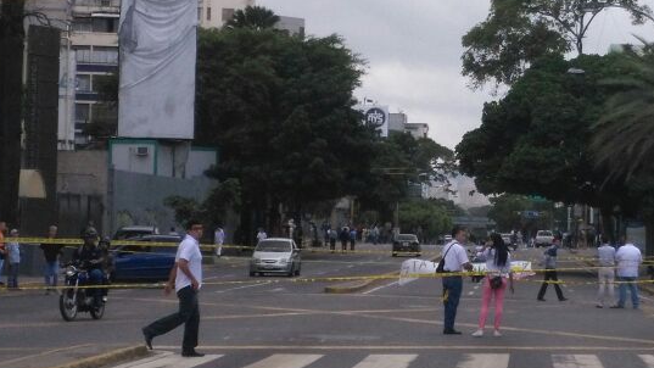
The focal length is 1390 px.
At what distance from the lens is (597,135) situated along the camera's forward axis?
177ft

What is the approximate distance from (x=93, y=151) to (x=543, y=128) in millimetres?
20353

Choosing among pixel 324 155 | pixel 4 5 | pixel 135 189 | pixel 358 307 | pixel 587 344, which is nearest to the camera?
pixel 587 344

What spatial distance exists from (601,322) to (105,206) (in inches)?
1346

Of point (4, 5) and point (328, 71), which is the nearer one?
point (4, 5)

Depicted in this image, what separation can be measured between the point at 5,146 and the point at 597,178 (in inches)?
1259

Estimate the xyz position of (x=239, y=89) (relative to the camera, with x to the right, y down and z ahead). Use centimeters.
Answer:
(-466, -504, 7459)

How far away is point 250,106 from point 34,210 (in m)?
27.7

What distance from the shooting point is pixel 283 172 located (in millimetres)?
73547

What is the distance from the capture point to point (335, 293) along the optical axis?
119 feet

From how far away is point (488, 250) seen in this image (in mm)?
24268

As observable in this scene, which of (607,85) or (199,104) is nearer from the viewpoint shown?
(607,85)

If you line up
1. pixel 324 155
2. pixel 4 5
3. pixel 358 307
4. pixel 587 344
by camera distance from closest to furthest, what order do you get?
1. pixel 587 344
2. pixel 358 307
3. pixel 4 5
4. pixel 324 155

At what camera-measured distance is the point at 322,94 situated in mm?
74431

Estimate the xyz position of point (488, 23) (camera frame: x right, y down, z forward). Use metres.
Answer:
(9.27, -9.18, 78.97)

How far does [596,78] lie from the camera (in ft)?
211

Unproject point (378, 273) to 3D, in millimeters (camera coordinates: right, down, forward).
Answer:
(1884, 3291, 51118)

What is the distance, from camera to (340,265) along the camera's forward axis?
62.8 meters

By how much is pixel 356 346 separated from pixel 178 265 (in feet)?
12.4

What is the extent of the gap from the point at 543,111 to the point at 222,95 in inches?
774

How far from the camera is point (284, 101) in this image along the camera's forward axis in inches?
2952

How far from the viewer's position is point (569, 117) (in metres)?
62.5
